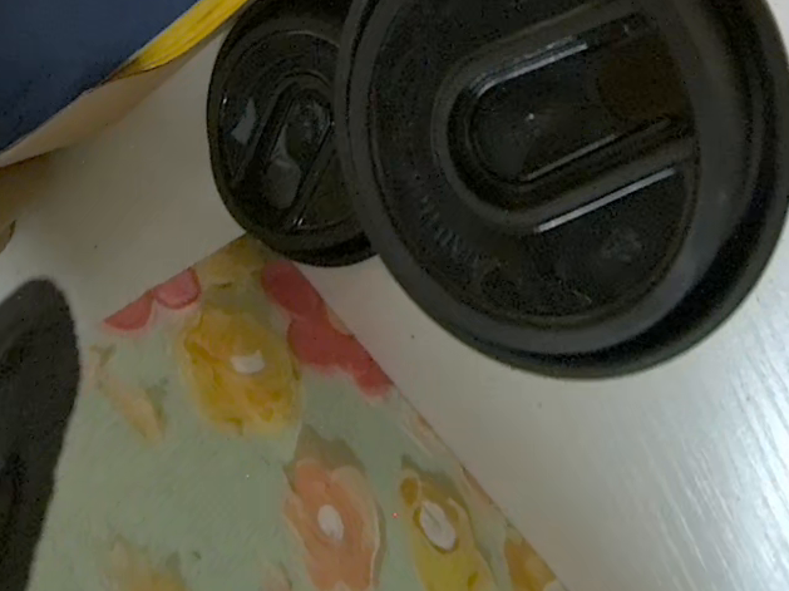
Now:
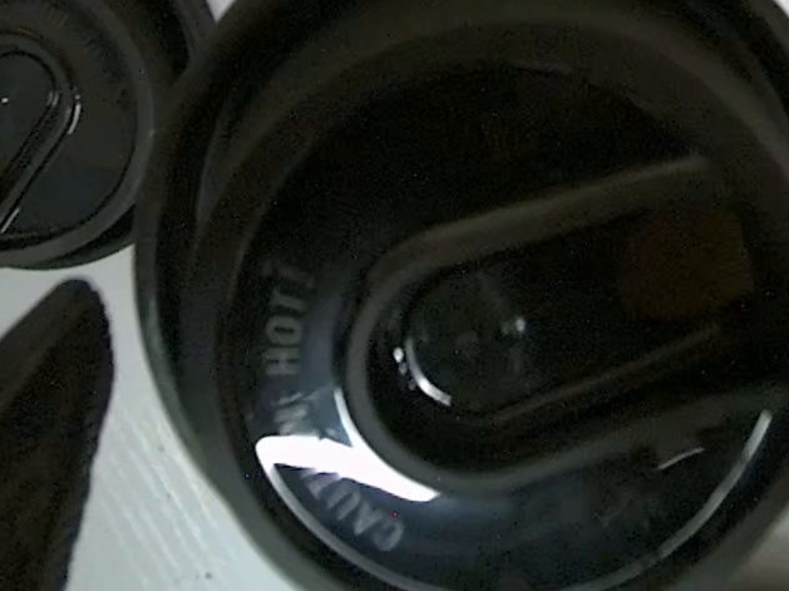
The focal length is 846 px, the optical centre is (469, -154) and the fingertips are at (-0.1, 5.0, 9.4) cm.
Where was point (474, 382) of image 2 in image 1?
[513, 156]
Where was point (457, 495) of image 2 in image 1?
[509, 230]
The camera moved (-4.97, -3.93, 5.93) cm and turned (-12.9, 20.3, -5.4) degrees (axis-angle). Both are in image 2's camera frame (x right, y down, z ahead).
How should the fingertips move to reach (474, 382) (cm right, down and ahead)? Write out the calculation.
Same point in image 1: (513, 156)
Lens distortion: small
Without the rotation = (513, 156) rotated by (12.9, -20.3, 5.4) degrees = (189, -50)
Disparity in y = -50 - 382 = -432 px
Pixels from centre = -50 - (-154) = 104 px
Depth = (focal length · move down - pixels from centre · move ahead) / disparity = (846 · (-3.93) - 104 · 5.93) / (-432) = (-3324.78 - 616.72) / (-432) = -3941.5 / (-432) = 9.1 cm
Right of the camera ≈ 0.0 cm
Down from the camera ≈ 5.4 cm
From the fingertips = (right, down, depth) - fingertips = (0.0, 5.4, 9.1) - (-0.1, 5.0, 9.4) = (0.1, 0.4, -0.3) cm
Between the fingers? yes
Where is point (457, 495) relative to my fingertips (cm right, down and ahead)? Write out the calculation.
Same point in image 1: (509, 230)
Lens distortion: small
Without the rotation = (509, 230) rotated by (12.9, -20.3, 5.4) degrees = (181, 19)
Disparity in y = 19 - 495 = -476 px
Pixels from centre = 19 - (-154) = 173 px
Depth = (focal length · move down - pixels from centre · move ahead) / disparity = (846 · (-3.93) - 173 · 5.93) / (-476) = (-3324.78 - 1025.89) / (-476) = -4350.67 / (-476) = 9.1 cm
Right of the camera ≈ -0.2 cm
Down from the camera ≈ 6.6 cm
From the fingertips = (right, down, depth) - fingertips = (-0.2, 6.6, 9.1) - (-0.1, 5.0, 9.4) = (-0.1, 1.6, -0.3) cm
Between the fingers? maybe
